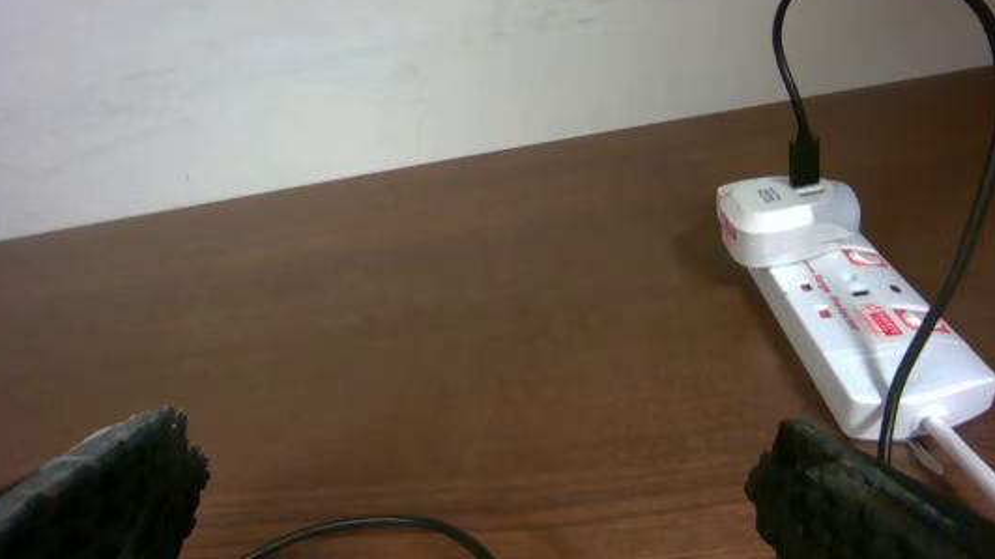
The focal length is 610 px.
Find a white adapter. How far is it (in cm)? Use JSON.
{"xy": [784, 223], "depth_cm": 33.1}
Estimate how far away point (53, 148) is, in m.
0.64
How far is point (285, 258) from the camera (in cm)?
52.3
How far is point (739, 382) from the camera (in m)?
0.31
